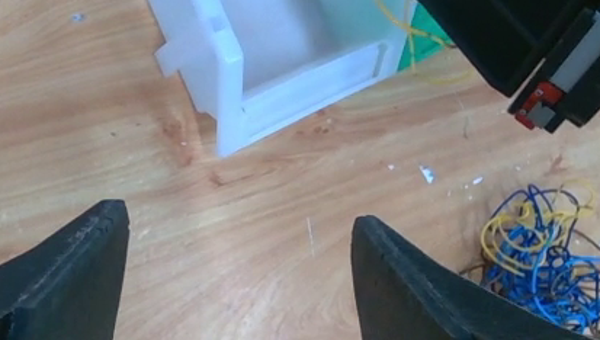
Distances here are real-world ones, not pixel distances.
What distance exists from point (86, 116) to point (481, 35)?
19.0cm

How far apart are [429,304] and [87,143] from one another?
0.252m

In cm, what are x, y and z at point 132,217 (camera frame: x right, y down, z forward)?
(-8.6, 2.4, 31.7)

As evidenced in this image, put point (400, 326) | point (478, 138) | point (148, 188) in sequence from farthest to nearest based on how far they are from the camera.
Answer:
point (478, 138) → point (148, 188) → point (400, 326)

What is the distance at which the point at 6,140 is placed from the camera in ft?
0.949

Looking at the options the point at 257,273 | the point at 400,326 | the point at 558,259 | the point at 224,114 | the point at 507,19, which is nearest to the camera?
the point at 400,326

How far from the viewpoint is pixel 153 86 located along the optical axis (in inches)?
12.86

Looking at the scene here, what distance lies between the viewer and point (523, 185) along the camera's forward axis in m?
0.451

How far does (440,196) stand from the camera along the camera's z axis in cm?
41.5

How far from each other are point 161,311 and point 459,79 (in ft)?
0.812

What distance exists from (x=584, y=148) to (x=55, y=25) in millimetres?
382

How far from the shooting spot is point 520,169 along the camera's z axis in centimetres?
45.1

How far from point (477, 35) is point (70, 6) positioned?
0.199 meters

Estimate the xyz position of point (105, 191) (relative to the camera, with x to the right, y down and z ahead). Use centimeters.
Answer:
(-9.9, 1.1, 31.1)

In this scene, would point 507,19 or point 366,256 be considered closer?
point 366,256

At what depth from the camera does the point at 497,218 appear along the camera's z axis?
17.00 inches

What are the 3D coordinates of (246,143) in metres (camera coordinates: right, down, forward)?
(-0.028, -0.014, 0.314)

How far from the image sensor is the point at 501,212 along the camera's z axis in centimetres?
43.7

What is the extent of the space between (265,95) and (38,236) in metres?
0.130

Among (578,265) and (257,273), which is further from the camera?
(578,265)

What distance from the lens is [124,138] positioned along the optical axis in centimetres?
31.7

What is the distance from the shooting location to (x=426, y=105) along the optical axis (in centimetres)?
41.5

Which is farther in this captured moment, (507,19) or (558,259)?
(558,259)
